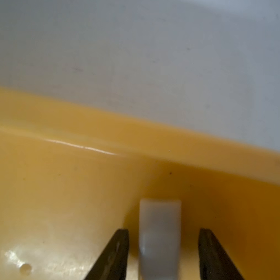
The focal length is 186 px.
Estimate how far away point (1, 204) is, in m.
0.094
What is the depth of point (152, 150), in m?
0.098
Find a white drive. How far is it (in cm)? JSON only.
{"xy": [159, 255], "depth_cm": 8.9}
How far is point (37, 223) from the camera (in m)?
0.096
